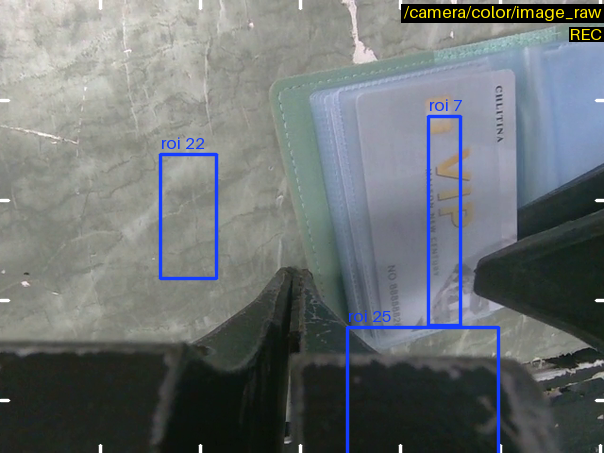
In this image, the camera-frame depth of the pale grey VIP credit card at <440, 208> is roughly 0.136m.
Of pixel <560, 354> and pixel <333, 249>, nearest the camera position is pixel <333, 249>.
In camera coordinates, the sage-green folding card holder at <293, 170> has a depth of 0.142m.
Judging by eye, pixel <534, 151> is 0.143m from the camera.
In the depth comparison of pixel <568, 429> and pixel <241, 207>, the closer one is pixel <241, 207>.
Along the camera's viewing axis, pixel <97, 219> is 0.137m out.
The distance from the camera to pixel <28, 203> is 0.133m.
